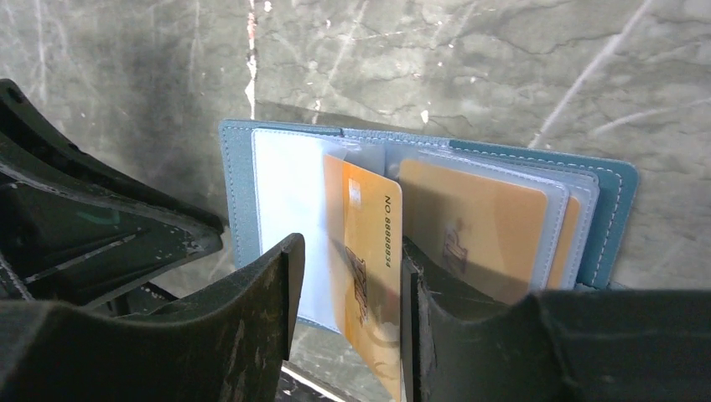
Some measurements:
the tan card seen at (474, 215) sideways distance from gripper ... 43 mm right
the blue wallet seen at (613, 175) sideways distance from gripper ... 84 mm right
